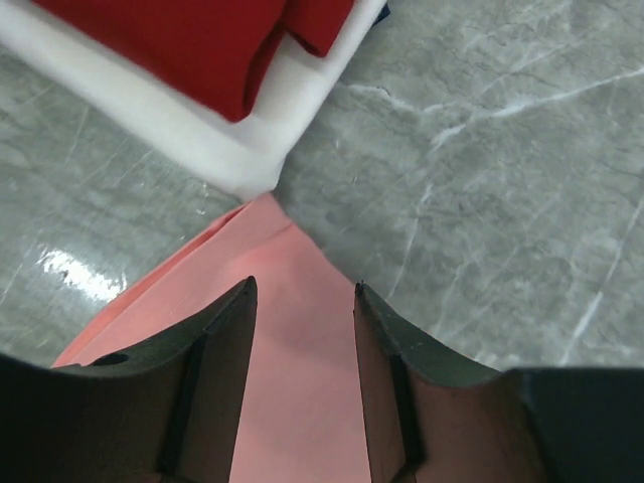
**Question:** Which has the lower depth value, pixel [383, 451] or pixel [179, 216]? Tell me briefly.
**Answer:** Between pixel [383, 451] and pixel [179, 216], the one that comes first in depth is pixel [383, 451].

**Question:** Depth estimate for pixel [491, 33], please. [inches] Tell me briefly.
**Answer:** The range from the camera to pixel [491, 33] is 8.2 inches.

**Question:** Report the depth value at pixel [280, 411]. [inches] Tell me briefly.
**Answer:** The distance between the lens and pixel [280, 411] is 8.3 inches.

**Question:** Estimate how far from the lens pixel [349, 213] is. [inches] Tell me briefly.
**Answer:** Pixel [349, 213] appears at a camera distance of 8.1 inches.

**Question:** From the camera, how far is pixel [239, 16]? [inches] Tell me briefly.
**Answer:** The z-distance from the camera to pixel [239, 16] is 4.3 inches.

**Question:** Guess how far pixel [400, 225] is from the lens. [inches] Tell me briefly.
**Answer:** In camera coordinates, pixel [400, 225] has a depth of 8.3 inches.

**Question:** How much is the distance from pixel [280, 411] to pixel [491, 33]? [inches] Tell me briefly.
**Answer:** The segment joining pixel [280, 411] and pixel [491, 33] has a length of 9.2 inches.

